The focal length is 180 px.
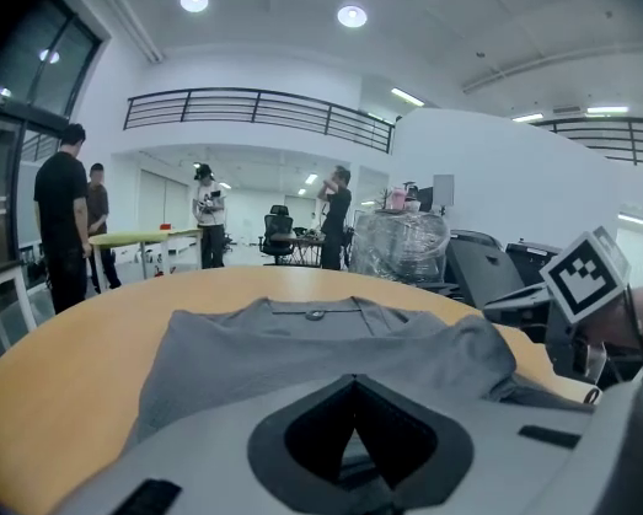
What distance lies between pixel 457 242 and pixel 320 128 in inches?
162.86

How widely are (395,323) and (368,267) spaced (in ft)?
3.130

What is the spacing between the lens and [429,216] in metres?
1.019

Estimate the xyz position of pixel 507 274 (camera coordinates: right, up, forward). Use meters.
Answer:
(0.813, -0.051, 0.581)

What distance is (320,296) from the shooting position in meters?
0.419

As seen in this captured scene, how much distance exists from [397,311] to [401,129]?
15.027 feet

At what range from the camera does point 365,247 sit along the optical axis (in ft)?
4.244

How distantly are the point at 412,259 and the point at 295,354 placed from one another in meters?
1.014

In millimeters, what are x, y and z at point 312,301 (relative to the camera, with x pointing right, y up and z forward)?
(-18, -88, 367)

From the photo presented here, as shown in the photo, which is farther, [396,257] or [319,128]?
[319,128]

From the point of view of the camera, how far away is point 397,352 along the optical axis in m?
0.211

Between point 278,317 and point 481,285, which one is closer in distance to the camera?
point 278,317

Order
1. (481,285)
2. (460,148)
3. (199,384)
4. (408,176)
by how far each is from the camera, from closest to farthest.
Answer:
(199,384), (481,285), (460,148), (408,176)

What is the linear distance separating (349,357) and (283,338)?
8.9 cm

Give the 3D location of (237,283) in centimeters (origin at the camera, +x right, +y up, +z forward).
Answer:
(-21.3, -6.1, 45.8)

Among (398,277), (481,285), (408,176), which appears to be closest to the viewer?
(481,285)

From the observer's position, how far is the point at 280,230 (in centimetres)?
343.8

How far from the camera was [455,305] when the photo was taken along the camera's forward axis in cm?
43.3

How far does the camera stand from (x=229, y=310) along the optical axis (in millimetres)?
313

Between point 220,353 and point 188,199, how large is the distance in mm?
8636

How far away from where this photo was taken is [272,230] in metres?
3.391

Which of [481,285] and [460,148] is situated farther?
[460,148]

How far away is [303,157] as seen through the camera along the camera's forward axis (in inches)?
152.97
